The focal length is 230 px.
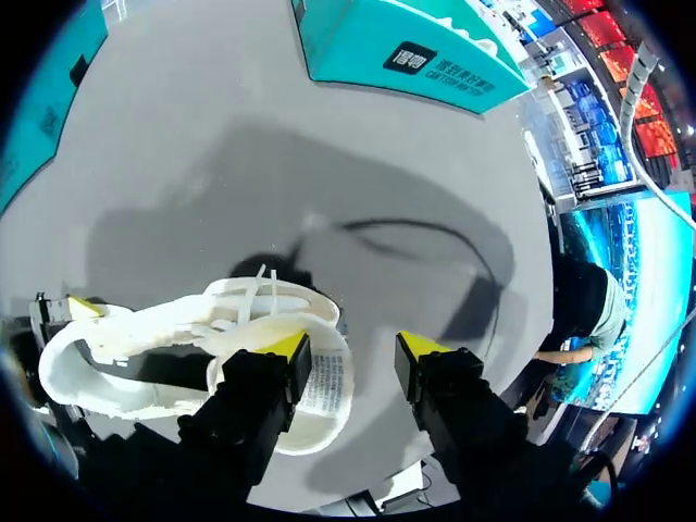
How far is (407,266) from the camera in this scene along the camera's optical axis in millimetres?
267

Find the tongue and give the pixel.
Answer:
(324, 383)

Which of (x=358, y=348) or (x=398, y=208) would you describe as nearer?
(x=358, y=348)

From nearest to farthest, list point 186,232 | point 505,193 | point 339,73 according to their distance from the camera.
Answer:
point 186,232, point 339,73, point 505,193

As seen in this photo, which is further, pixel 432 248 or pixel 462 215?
pixel 462 215

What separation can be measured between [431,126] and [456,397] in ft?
1.148

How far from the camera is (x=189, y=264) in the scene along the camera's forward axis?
0.573 ft

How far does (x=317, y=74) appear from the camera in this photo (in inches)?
8.55

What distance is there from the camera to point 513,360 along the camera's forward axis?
0.379 m

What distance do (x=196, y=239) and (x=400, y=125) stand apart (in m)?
0.282

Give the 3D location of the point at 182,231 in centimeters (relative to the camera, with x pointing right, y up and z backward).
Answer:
(-16.0, 1.8, -17.2)

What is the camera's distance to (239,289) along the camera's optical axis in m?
0.167

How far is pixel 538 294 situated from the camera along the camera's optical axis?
1.433 ft

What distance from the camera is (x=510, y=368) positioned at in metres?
0.374

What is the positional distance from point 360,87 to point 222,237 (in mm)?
255

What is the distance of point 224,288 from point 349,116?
0.232 meters

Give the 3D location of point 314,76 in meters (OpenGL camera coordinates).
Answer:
(-0.047, 0.212, -0.220)

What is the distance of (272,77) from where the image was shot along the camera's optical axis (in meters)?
0.209
